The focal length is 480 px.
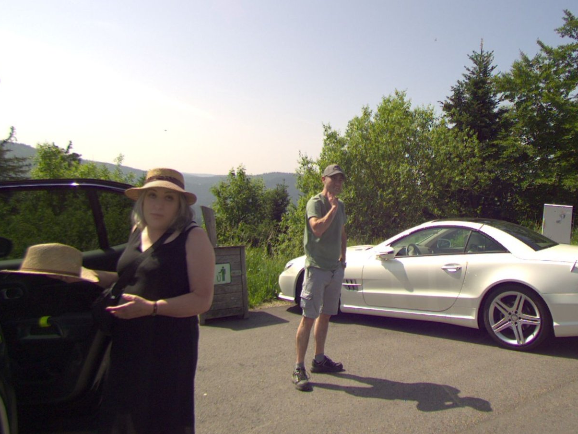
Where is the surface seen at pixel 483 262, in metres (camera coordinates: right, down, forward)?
(2.08, 0.48, 4.90)

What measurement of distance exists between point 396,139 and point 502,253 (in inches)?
523

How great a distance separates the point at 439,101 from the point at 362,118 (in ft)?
13.4

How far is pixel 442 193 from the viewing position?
19413 mm

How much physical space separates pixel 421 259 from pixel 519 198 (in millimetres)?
20855

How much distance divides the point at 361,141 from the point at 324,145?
13.6 feet

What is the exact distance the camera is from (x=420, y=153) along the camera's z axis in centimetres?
1624

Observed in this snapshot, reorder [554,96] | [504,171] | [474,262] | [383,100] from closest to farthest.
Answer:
[474,262], [554,96], [504,171], [383,100]

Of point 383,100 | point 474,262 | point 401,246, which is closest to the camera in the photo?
point 474,262

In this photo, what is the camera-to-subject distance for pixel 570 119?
636 inches

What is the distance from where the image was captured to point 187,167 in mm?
2153

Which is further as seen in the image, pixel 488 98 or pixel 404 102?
pixel 488 98

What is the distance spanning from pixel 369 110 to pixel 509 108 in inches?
259

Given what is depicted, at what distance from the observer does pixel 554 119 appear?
17.1 meters

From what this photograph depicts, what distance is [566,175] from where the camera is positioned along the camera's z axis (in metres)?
16.8

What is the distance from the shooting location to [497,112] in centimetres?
2026

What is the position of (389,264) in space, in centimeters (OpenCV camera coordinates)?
(121, 55, 563)

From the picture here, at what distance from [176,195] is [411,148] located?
1595 centimetres

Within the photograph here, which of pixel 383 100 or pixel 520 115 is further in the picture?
pixel 383 100

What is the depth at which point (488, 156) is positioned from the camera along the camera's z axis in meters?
19.5

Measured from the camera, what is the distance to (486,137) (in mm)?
21334

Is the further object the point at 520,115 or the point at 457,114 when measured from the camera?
the point at 457,114

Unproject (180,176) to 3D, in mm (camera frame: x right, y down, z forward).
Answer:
(-496, -184, 2294)
